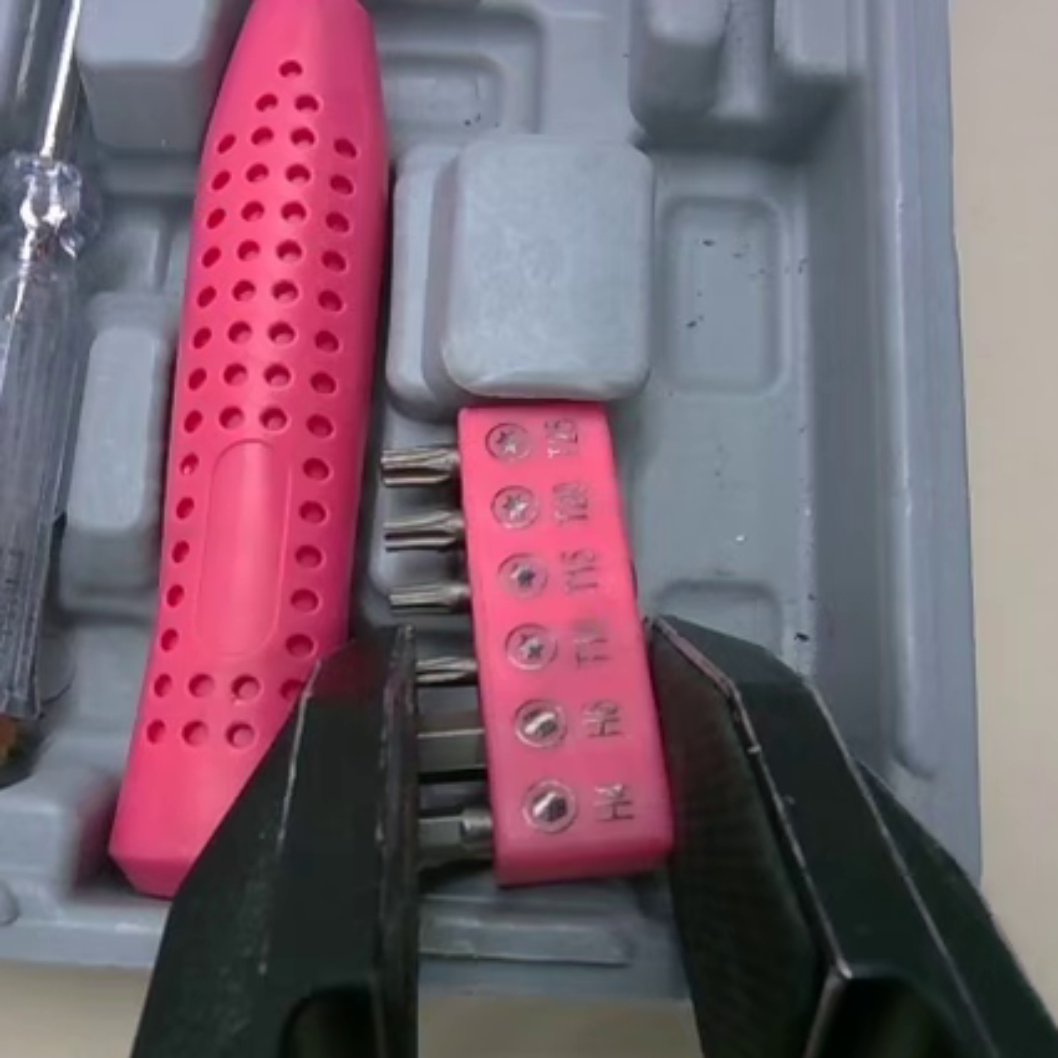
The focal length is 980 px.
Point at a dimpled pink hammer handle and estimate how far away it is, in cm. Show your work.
Position in the image: (267, 496)
Edge pixels: (168, 437), (365, 463)
Apparent size = √((365 - 168)² + (463 - 437)²) = 199 px
Actual size ≈ 2.2 cm
Depth = focal length × actual size / apparent size = 980 × 2.2 / 199 = 10.8 cm
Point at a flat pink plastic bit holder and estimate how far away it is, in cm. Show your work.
Position in the image: (566, 650)
Edge pixels: (542, 405), (586, 876)
Apparent size = √((586 - 542)² + (876 - 405)²) = 473 px
Actual size ≈ 4.8 cm
Depth = focal length × actual size / apparent size = 980 × 4.8 / 473 = 9.9 cm
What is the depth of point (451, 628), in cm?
10.6
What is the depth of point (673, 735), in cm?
8.9
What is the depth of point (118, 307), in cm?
11.9
